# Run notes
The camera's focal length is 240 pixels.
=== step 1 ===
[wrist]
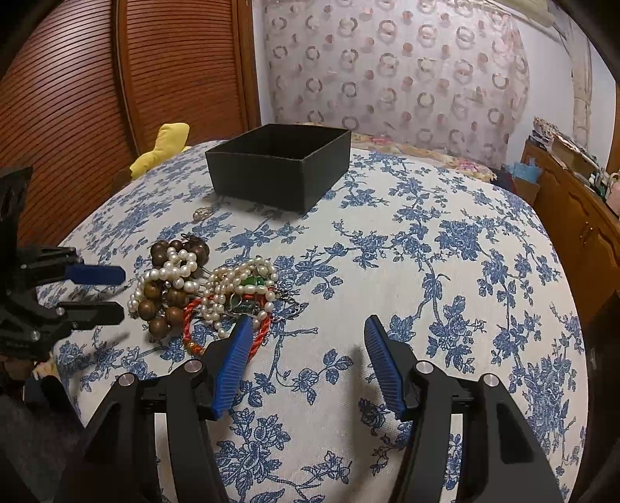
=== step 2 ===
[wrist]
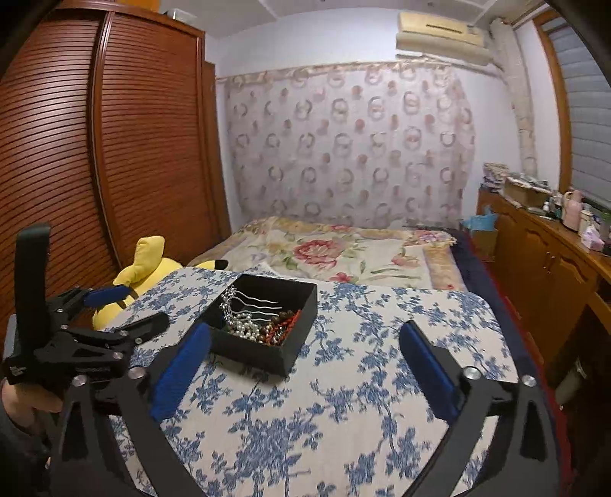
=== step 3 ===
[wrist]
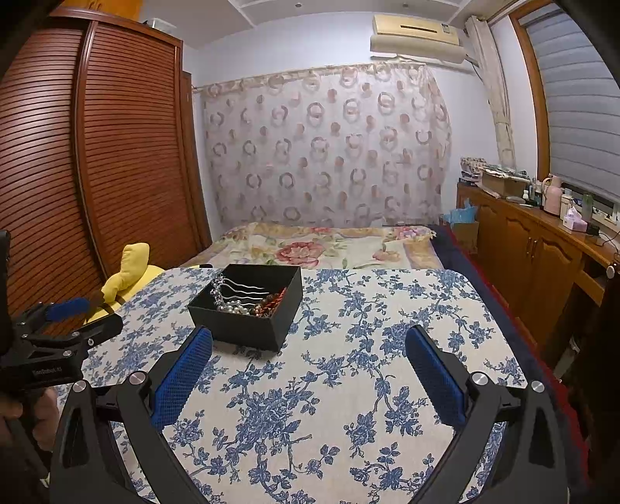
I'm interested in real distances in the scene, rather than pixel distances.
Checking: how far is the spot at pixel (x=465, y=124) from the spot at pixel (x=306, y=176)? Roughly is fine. The distance is about 163cm.
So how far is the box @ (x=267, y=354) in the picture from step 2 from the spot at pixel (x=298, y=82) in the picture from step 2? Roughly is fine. approx 222cm
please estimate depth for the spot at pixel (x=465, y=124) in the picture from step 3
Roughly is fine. The spot at pixel (x=465, y=124) in the picture from step 3 sits about 159cm away.
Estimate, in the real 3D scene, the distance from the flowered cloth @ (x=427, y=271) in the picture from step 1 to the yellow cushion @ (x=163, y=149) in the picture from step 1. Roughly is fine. My estimate is 73cm.
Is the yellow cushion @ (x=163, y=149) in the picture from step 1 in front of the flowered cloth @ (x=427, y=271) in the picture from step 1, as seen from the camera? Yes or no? No
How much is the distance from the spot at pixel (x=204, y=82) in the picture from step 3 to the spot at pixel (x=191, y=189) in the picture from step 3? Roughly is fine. About 150cm apart.
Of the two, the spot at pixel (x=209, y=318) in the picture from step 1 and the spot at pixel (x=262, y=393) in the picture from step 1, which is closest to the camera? The spot at pixel (x=262, y=393) in the picture from step 1 is closer.
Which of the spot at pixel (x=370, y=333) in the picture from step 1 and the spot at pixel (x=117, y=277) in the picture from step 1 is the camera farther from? The spot at pixel (x=117, y=277) in the picture from step 1 is deeper.
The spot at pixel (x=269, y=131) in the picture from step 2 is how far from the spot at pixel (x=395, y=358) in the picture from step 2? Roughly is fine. I'd say 218cm.
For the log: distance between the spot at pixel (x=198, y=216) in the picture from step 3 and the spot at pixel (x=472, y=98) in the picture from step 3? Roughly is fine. Around 256cm.
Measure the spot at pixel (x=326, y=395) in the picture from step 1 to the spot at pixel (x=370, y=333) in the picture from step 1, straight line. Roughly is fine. They're about 4cm apart.
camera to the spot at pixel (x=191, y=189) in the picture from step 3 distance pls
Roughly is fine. I'd estimate 129cm.
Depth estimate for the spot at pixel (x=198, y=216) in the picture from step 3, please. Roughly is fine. I'd estimate 138cm.
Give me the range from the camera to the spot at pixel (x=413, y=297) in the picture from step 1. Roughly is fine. The spot at pixel (x=413, y=297) in the picture from step 1 sits about 15cm away.
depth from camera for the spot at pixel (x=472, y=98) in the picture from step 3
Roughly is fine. Close to 145cm.
